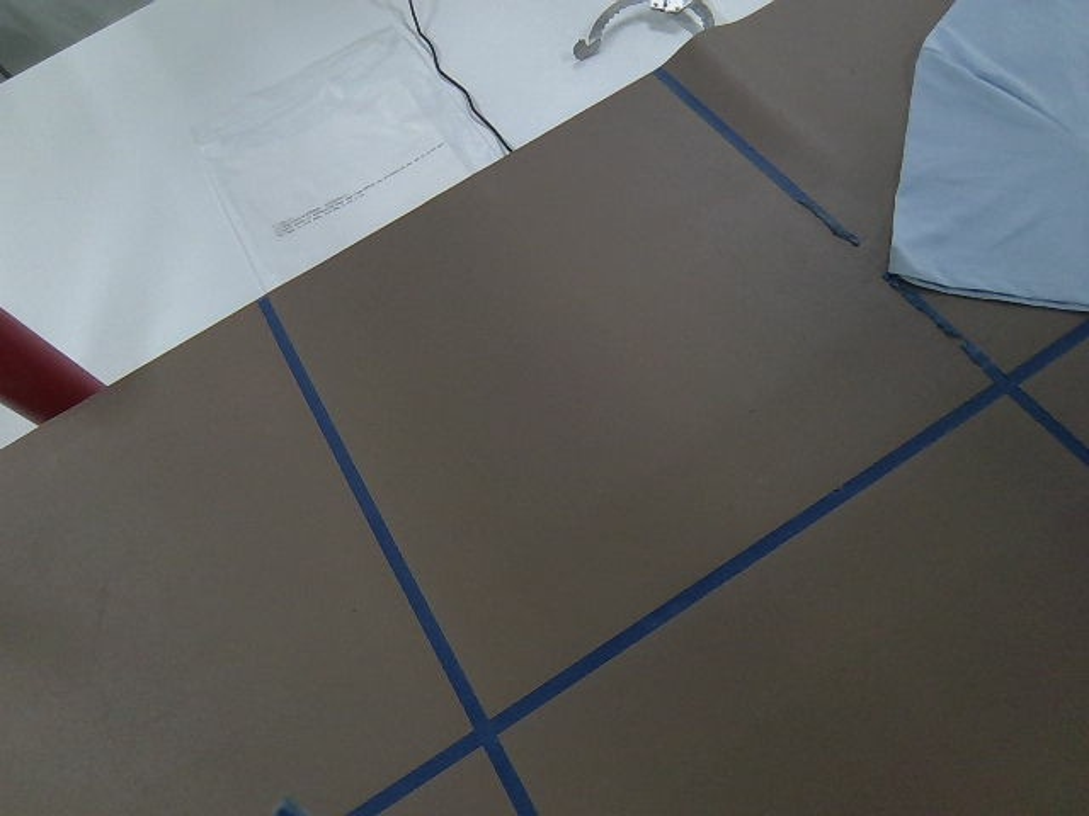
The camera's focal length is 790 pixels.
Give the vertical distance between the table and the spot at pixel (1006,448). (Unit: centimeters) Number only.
0.0
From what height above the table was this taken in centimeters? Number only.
49.9
